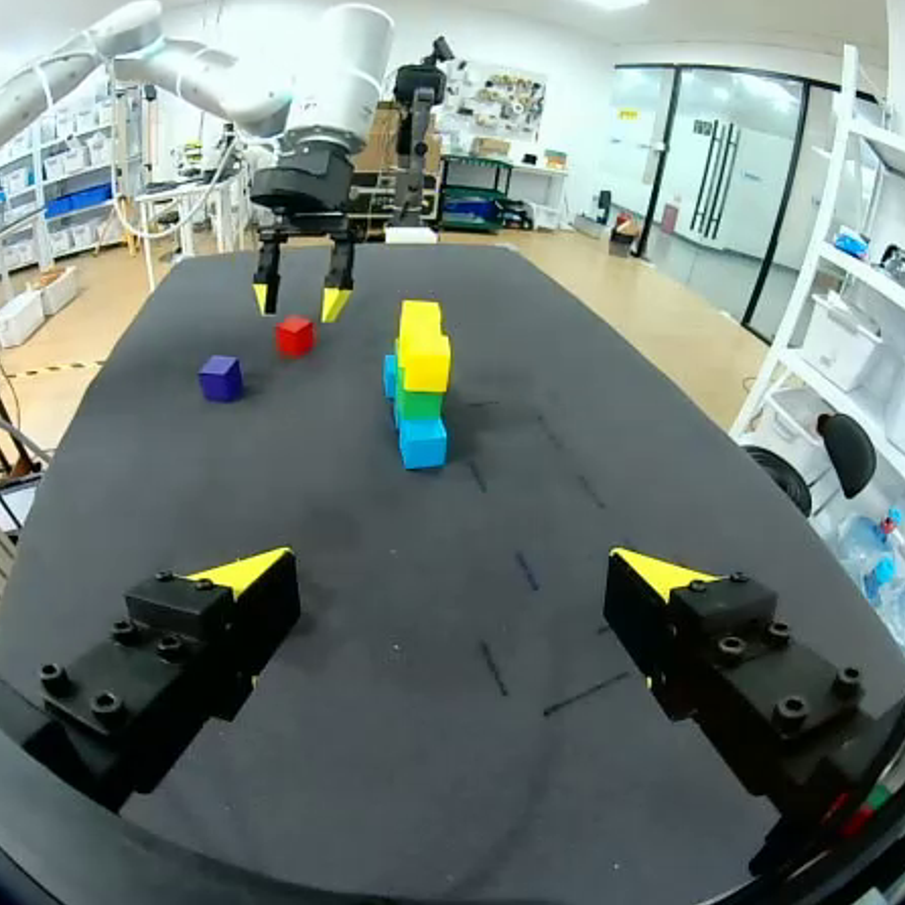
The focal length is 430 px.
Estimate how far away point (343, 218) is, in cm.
39.9
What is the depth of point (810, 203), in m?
2.207
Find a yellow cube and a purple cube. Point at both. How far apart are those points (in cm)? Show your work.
Yellow cube: pixel (425, 354), depth ≈ 28.9 cm
Purple cube: pixel (222, 374), depth ≈ 33.7 cm
Difference in the image plane ≈ 19.0 cm
Depth difference = 33.7 − 28.9 = 4.8 cm
Distance = √(difference in the image plane² + depth difference²) = √(19.0² + 4.8²) = 19.6 cm
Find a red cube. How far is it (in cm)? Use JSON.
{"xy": [295, 333], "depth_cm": 41.3}
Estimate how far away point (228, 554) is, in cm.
23.3
